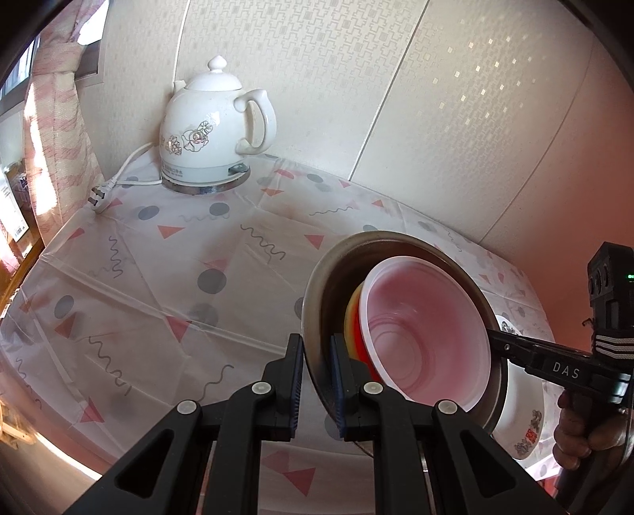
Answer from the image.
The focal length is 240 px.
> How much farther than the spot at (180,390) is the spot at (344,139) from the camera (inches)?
9.4
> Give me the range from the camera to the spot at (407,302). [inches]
7.4
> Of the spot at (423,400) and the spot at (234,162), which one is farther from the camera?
spot at (234,162)
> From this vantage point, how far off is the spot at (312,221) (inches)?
13.3
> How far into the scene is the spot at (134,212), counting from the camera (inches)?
10.0
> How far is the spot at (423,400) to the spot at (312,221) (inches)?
10.5
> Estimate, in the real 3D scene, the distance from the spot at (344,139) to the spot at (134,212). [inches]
14.6
